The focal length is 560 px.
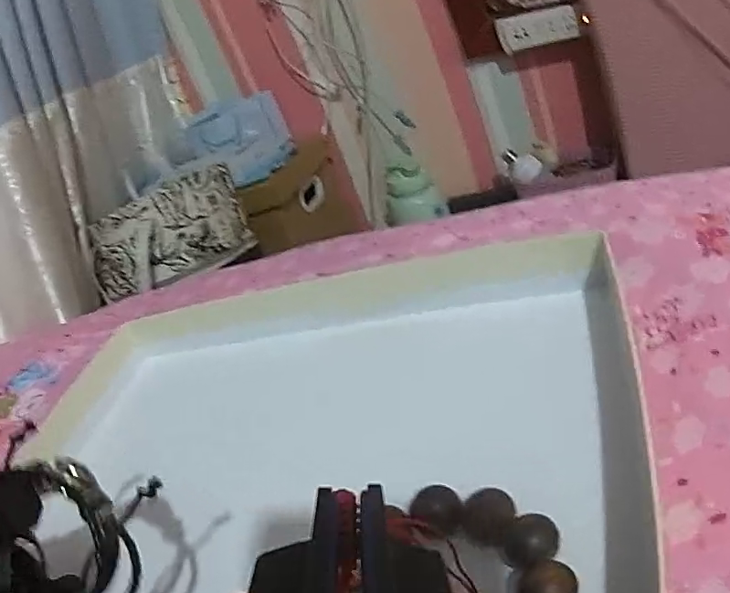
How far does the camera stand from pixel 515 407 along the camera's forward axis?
23.7 cm

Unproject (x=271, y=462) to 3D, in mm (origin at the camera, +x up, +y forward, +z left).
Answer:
(-79, 261, 45)

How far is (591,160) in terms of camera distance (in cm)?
98.3

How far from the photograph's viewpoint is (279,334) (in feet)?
1.167

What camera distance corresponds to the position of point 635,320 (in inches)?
9.83

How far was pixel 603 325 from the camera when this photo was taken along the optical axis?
0.251 meters

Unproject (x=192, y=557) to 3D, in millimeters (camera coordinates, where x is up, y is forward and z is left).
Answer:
(-115, 223, 77)

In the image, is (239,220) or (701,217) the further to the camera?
(239,220)

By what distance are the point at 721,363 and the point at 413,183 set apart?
0.893m

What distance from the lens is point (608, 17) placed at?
0.763m

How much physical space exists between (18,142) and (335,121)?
0.626 meters

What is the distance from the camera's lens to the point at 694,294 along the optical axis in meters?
0.241

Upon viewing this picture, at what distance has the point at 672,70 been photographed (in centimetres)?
76.5

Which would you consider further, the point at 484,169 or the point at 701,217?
the point at 484,169

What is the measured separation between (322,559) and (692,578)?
13.2 centimetres

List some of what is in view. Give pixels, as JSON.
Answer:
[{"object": "wooden bead bracelet", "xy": [526, 542]}]

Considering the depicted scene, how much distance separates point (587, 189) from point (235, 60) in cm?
88.5

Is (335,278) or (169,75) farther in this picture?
(169,75)
